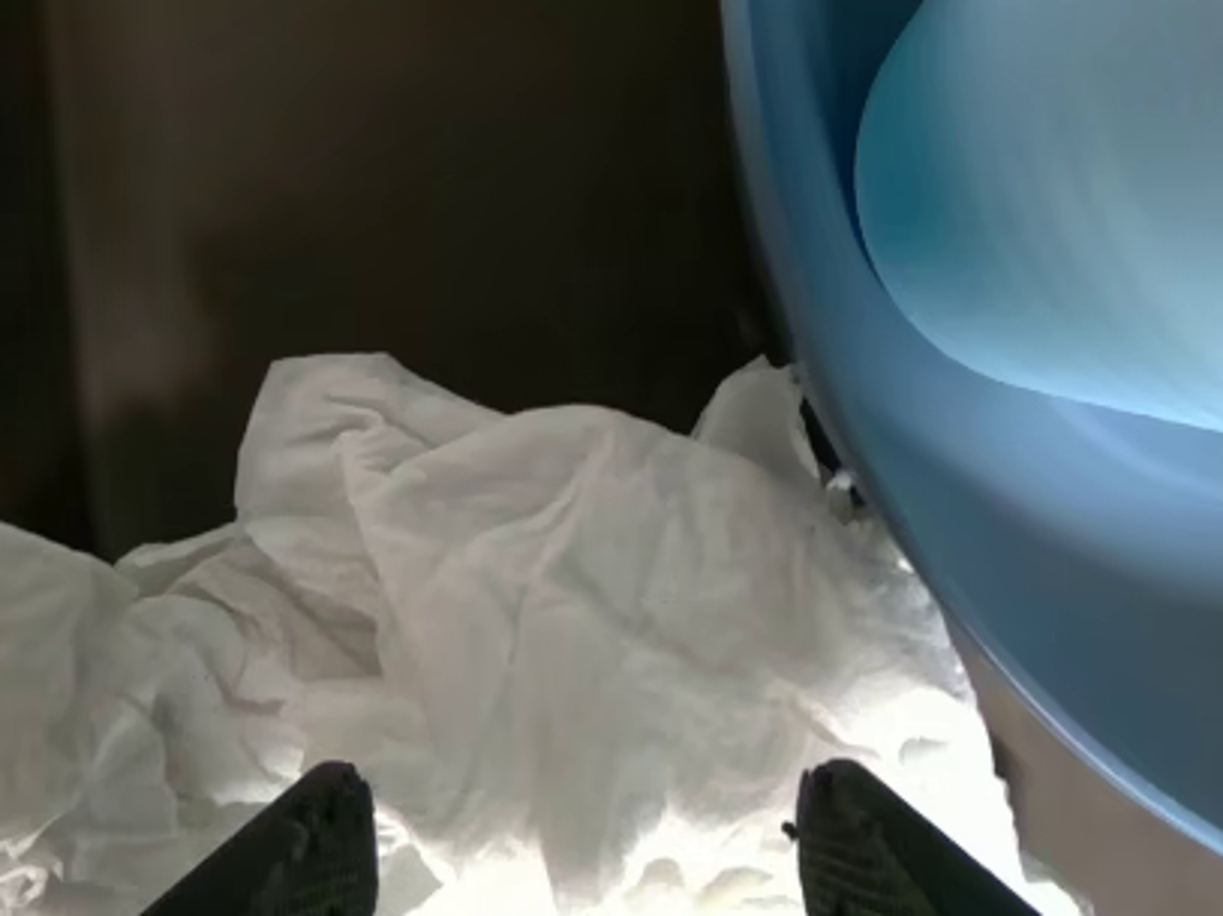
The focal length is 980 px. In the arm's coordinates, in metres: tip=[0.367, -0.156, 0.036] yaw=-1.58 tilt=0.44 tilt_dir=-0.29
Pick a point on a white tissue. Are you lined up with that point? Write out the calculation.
White tissue: at (548, 611)
Where the gripper would land: (562, 790)
Offset right in the picture ≈ -0.001 m
Offset up in the picture ≈ 0.018 m
Picture right, in the arm's axes = (cos(yaw), sin(yaw)) = (cos(-1.58), sin(-1.58)) = (-0.009, -1.000)
Picture up, in the arm's axes = (-sin(yaw), cos(yaw)) = (1.000, -0.009)
Move = offset right · picture right + offset up · picture up = -0.001 · (-0.009, -1.000) + 0.018 · (1.000, -0.009) = (0.018, 0.001) m
New position = tip + move = (0.367, -0.156) + (0.018, 0.001) = (0.385, -0.155) m
Length of the move = √(0.018² + 0.001²) = 0.018 m
Lined up (within 0.02 m)? 0.018 < 0.02, so yes
